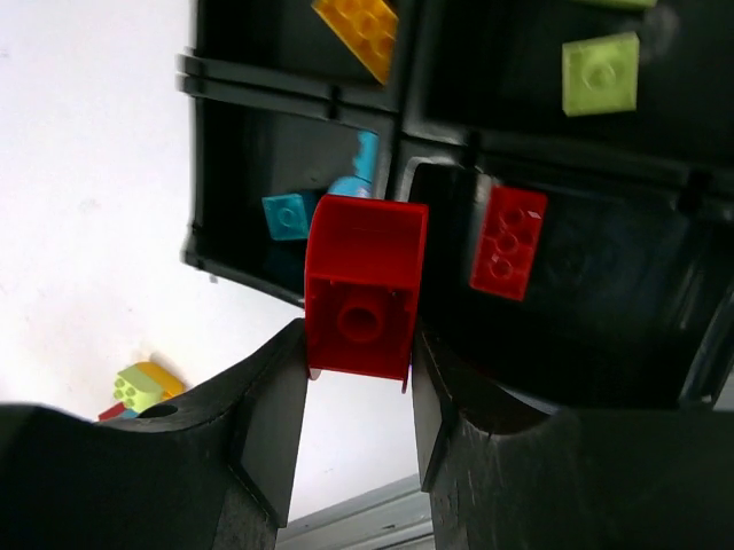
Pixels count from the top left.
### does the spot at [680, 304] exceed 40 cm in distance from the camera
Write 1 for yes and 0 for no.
0

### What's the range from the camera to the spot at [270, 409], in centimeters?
9.2 cm from the camera.

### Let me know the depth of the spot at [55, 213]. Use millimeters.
Depth: 482 mm.

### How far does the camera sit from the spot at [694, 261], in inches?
9.5 in, roughly.

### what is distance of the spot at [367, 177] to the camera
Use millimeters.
Its depth is about 274 mm.

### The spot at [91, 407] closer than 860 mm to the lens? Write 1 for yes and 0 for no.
1

